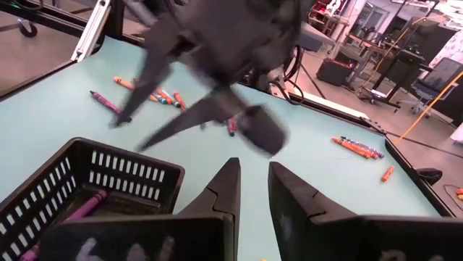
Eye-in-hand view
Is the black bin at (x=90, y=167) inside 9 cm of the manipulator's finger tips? no
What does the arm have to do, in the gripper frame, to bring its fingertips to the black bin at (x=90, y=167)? 15.7 cm to the left, 6.0 cm down and 11.2 cm forward
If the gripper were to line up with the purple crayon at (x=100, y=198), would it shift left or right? left
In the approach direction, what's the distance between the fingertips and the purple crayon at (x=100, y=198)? about 10.3 cm
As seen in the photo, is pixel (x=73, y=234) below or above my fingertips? below
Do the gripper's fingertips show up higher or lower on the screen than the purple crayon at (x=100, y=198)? higher
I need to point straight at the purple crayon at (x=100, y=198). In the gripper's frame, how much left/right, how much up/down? 14.9 cm to the left and 9.2 cm down
